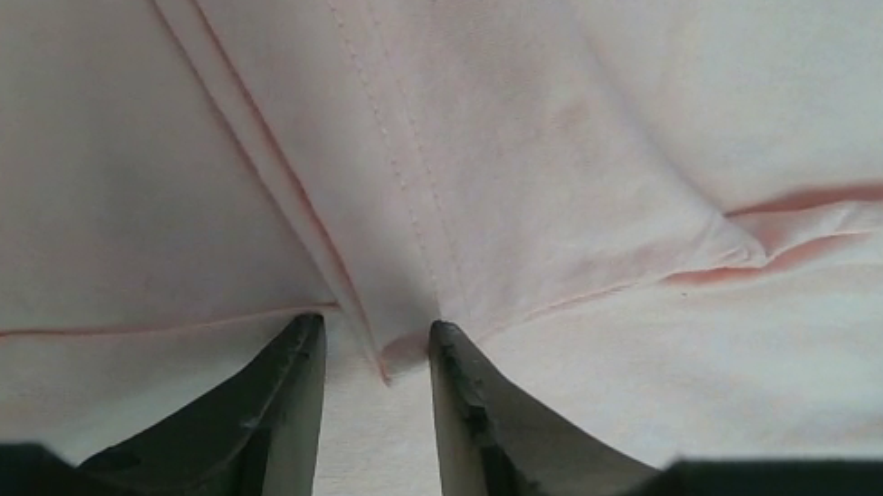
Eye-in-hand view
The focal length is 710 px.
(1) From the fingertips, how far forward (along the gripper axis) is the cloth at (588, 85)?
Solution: 4.2 centimeters
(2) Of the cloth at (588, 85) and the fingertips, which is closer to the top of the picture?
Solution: the cloth at (588, 85)
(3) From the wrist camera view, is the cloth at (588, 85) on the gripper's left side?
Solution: nope
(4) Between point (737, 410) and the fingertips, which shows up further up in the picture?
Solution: the fingertips
